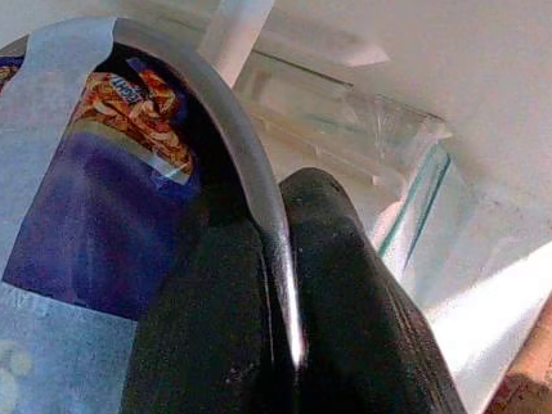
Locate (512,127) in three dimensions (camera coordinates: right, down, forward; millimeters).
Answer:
(103, -35, 234)

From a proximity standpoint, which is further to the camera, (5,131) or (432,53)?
(432,53)

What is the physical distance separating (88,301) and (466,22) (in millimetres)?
119

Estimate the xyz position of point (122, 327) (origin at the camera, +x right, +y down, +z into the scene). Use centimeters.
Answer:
(-3.0, 2.3, 9.9)

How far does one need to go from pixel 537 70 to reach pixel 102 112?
0.13 m

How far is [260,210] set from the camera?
77mm

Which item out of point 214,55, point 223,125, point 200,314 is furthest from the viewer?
point 214,55

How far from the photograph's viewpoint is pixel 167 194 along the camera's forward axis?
0.343 ft

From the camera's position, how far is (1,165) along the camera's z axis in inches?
4.12

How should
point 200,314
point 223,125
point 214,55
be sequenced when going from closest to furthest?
point 200,314
point 223,125
point 214,55

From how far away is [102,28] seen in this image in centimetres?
11.2

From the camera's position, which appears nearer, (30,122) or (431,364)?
(431,364)

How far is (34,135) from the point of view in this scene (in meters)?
0.10

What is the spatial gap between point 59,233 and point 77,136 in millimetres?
20

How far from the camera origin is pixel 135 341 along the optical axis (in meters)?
0.07

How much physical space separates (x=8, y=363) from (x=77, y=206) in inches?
1.28

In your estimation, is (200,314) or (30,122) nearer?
(200,314)

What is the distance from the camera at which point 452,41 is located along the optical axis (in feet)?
0.53

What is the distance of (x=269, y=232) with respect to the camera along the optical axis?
0.07 m

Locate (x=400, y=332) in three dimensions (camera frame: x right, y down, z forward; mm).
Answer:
(14, 14, 63)

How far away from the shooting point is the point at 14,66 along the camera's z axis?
4.80 inches

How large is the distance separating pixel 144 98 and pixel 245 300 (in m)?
0.06

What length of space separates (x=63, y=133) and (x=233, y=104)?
0.119 ft
